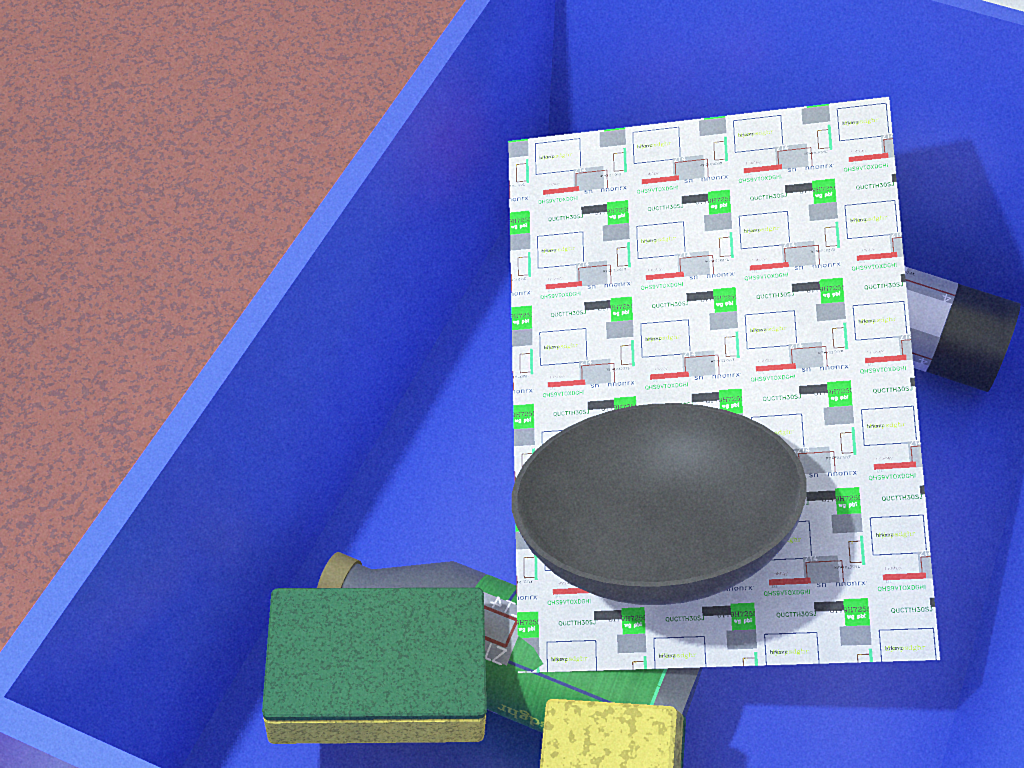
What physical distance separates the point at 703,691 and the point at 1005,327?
0.300 m

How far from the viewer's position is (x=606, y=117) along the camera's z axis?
100.1 centimetres

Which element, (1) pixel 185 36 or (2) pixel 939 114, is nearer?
(2) pixel 939 114

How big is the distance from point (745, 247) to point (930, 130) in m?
0.207

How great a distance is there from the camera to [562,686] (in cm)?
73.6

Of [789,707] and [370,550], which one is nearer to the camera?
[789,707]

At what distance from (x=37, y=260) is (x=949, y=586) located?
1.398 m

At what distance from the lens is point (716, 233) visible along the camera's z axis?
0.773 meters

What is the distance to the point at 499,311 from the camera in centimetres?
96.4

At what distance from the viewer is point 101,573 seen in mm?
603

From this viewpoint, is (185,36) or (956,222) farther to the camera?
(185,36)

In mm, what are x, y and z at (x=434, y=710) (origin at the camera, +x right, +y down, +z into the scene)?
(-37, 155, 683)

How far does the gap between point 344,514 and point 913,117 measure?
1.409 feet

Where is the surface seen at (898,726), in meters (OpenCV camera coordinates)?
(0.213, 0.189, 0.791)

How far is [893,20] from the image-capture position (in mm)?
848

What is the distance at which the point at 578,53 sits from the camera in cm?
96.7

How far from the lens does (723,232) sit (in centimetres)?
77.2
